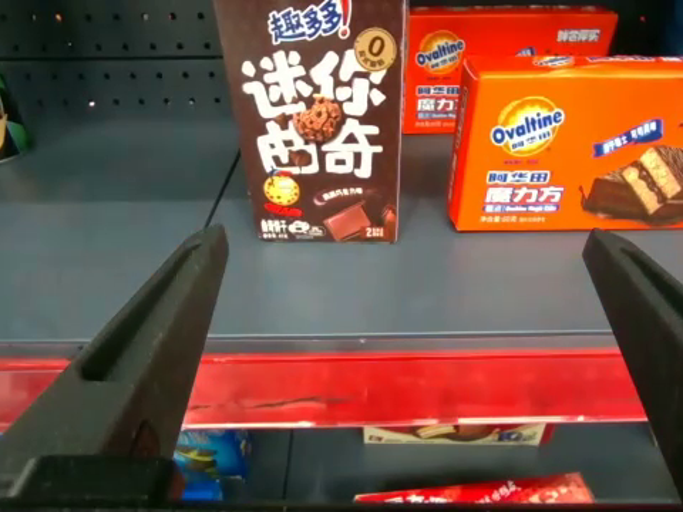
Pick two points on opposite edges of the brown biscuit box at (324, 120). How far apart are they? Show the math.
Actual size ≈ 8.7 cm
Endpoints: (236, 120), (400, 120)
Size in the image = 400 - 236 = 164 px
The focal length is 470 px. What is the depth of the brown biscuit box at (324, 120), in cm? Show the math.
Distance = focal length · actual size / size in the image = 470 · 8.7 / 164 = 24.9 cm
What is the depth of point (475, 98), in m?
0.244
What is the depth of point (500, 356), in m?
0.229
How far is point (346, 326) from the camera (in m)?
0.240
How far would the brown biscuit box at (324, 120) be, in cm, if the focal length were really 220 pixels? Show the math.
Distance = focal length · actual size / size in the image = 220 · 8.7 / 164 = 11.7 cm
